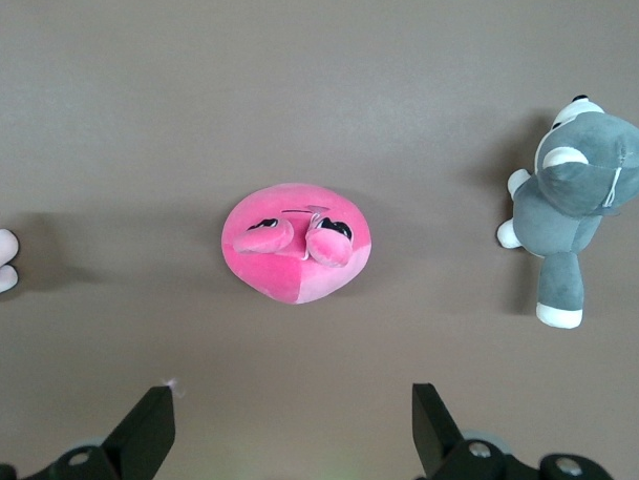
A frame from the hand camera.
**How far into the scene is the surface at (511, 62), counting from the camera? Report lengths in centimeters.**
Somewhere near 54.1 centimeters.

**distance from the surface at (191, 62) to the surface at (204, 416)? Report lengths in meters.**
0.536 meters

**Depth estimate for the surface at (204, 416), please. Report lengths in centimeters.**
65.2 centimeters or so.

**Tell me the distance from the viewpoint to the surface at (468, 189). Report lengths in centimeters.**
It's roughly 57.5 centimeters from the lens.

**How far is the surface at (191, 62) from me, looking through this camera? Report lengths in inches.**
21.7 inches, roughly.

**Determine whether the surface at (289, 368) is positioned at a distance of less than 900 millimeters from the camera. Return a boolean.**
true

